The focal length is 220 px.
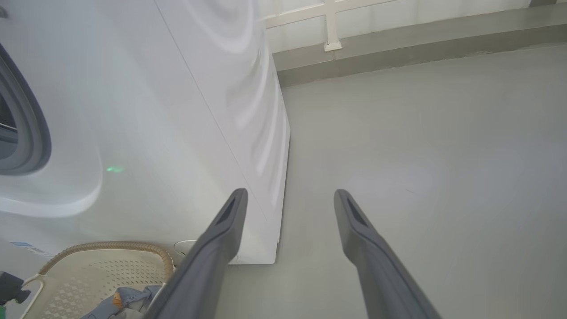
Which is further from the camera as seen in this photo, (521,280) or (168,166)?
(521,280)

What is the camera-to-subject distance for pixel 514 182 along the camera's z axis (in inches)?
16.31

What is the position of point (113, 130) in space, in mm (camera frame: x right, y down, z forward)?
(-156, -27, 199)

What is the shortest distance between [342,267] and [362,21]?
1.06 meters

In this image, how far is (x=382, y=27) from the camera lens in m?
1.02

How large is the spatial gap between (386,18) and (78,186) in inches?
47.87

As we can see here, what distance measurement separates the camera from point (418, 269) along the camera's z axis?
343 mm

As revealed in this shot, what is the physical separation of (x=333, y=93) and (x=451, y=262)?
2.276 feet

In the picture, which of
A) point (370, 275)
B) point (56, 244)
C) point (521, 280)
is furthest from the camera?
point (56, 244)

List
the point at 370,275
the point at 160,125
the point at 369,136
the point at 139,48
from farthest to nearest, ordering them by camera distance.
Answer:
the point at 369,136, the point at 160,125, the point at 139,48, the point at 370,275

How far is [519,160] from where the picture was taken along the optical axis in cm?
44.9

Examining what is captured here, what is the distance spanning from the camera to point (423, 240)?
0.38 metres

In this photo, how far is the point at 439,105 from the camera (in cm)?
65.8

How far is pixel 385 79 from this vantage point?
33.77 inches

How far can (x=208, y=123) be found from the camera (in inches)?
9.43

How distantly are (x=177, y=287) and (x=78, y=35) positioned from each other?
0.604 ft

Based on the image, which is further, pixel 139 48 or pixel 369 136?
pixel 369 136

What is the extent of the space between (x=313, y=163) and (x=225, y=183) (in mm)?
384

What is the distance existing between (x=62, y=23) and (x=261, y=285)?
42.2 cm

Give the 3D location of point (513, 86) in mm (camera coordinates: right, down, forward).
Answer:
(692, -220, 638)

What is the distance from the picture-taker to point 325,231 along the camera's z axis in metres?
0.44

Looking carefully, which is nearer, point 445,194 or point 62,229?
point 62,229

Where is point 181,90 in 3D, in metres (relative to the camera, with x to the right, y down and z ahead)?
(-0.092, -0.062, 0.202)
